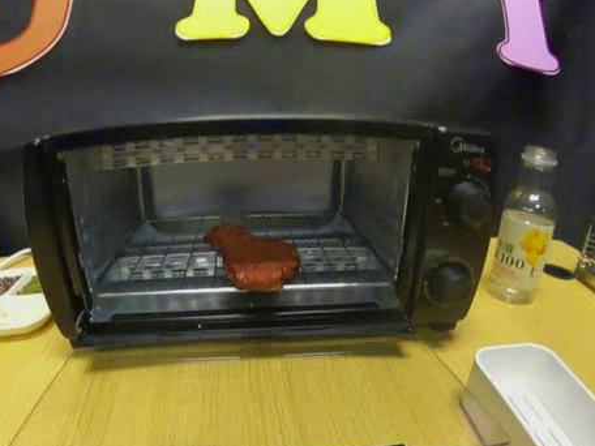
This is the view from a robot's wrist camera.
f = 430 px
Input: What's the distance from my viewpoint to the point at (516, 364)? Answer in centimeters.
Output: It's about 24 cm away.
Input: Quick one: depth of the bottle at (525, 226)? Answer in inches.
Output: Around 14 in.
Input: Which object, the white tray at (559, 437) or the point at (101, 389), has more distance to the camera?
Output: The point at (101, 389) is farther.
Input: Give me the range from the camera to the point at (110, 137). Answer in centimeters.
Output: The camera is 24 cm from the point at (110, 137).
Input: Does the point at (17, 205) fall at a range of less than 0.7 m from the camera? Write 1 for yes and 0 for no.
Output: 1
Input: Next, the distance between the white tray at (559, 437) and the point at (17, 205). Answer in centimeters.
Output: About 71 cm apart.
